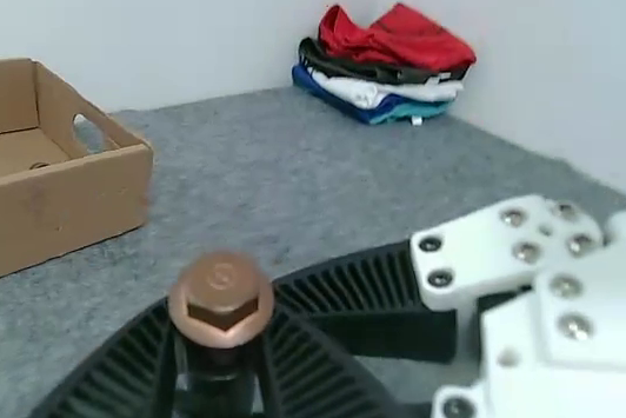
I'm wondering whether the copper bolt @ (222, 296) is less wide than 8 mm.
no
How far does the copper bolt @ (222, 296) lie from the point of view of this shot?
100 mm
